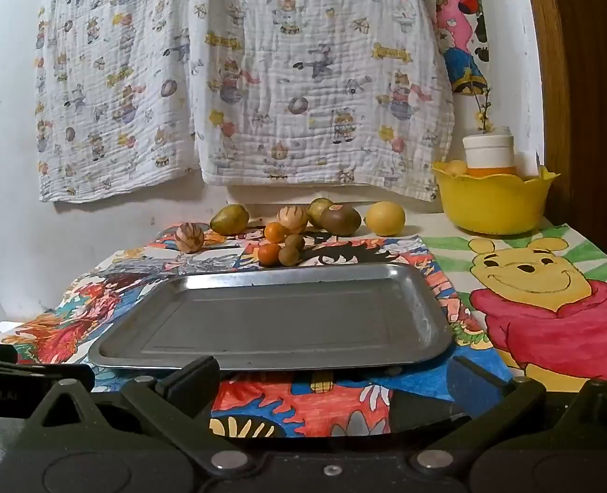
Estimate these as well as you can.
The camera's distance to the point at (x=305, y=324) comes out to 311 mm.
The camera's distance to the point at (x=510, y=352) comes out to 225 mm.
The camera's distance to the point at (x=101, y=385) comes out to 240 mm.
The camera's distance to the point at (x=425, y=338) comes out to 249 mm.
